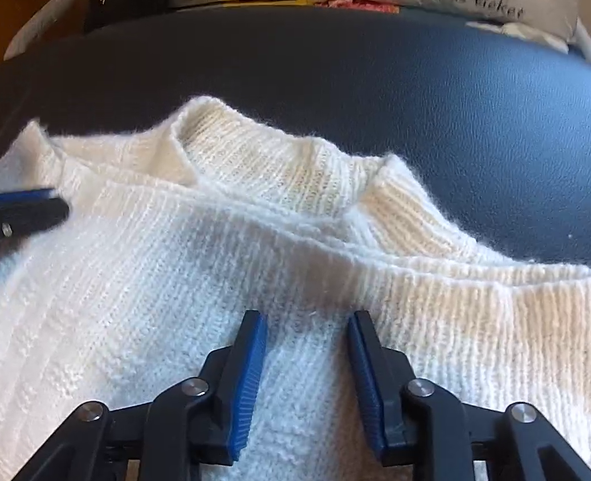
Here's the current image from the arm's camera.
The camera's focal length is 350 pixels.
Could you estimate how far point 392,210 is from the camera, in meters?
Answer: 0.121
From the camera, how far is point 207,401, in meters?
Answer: 0.073
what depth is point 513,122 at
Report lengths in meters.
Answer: 0.151
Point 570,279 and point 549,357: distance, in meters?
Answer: 0.029
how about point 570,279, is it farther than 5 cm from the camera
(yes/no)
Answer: yes
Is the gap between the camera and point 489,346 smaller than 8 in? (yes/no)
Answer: yes
